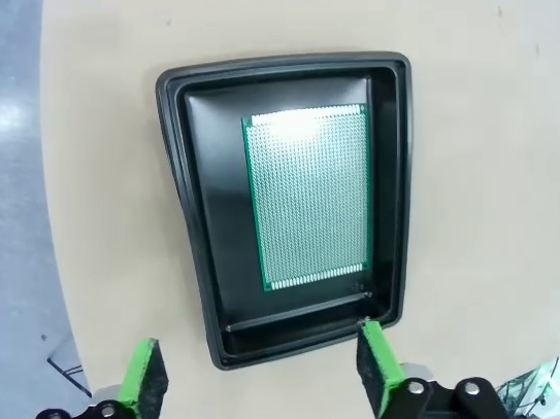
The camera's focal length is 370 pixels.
Question: distance camera pixel [450, 323]
Answer: About 318 millimeters.

Question: how far between pixel [140, 60] and pixel [460, 352]
Answer: About 386 millimeters.

Question: Could you check which is nearer to the camera, pixel [140, 60] or pixel [460, 352]?
Answer: Pixel [140, 60].

Question: depth of pixel [35, 3]
Answer: About 728 millimeters.

Question: Is the camera more than 800 millimeters away from pixel [511, 363]?
Answer: No.

